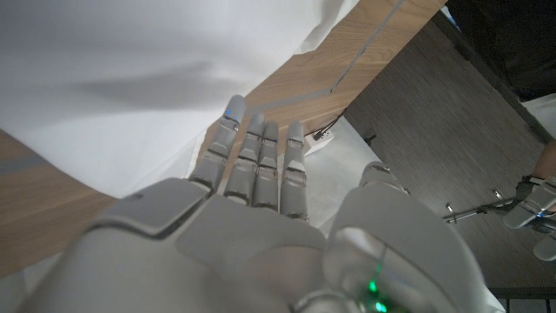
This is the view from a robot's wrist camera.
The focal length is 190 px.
Q1. Which one is closer up, point (359,111) or point (360,76)?
[a] point (360,76) [b] point (359,111)
A1. a

Q2. Give the 3D distance separating point (360,76) and point (478,36).
[a] 78.8 centimeters [b] 42.4 centimeters
A2. a

Q3. Depth of point (481,69) from the viewer?
[a] 68.6 centimeters [b] 22.1 centimeters [c] 120.9 centimeters [d] 39.0 centimeters
A3. c

Q4. Which is nearest the camera out of point (102,42) and point (478,36)?
[a] point (102,42) [b] point (478,36)
A4. a

Q5. What's the as-the-crow-flies distance from point (226,74) to point (102,42)?
[a] 10.2 centimeters [b] 2.3 centimeters [c] 4.8 centimeters [d] 21.5 centimeters
A5. a

Q6. i need the depth for point (226,74)
[a] 13.4 centimeters [b] 21.0 centimeters
A6. b

Q7. Let me check the distance from point (120,123) to point (481,69).
[a] 84.8 centimeters [b] 18.5 centimeters [c] 39.7 centimeters [d] 181.4 centimeters
A7. d

